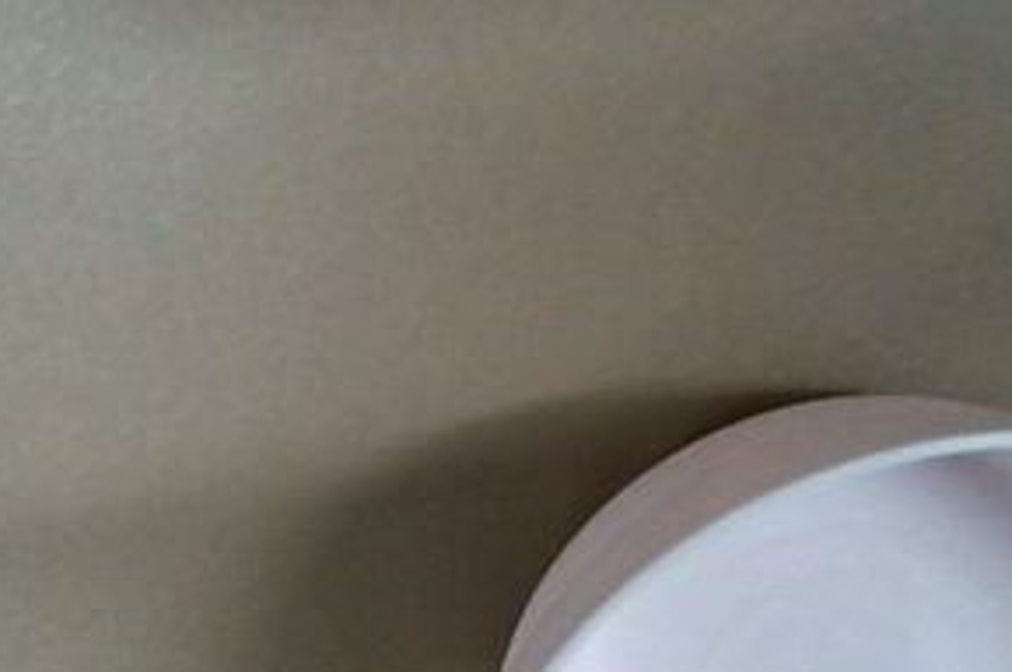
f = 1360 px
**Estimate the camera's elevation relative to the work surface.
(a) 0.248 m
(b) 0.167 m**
b

